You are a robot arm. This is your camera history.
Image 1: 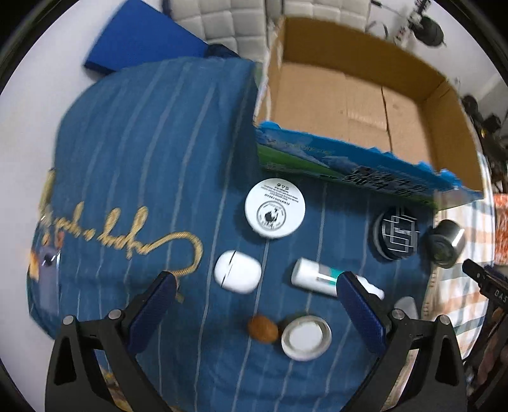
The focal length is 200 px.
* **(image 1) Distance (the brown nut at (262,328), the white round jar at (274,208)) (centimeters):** 15
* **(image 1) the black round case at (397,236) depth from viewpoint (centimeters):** 22
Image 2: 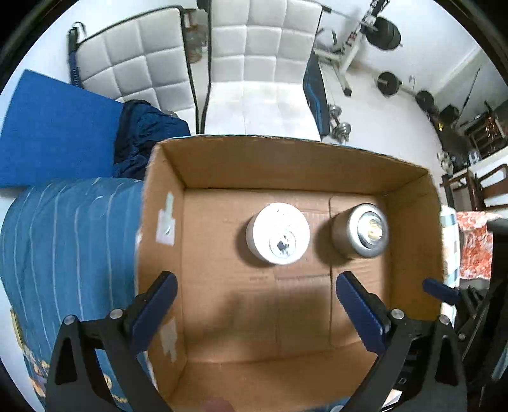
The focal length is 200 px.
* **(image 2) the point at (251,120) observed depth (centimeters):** 65
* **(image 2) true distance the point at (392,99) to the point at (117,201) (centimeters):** 220
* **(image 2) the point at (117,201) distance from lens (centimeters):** 24
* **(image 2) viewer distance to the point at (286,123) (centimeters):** 66
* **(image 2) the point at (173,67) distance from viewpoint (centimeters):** 46
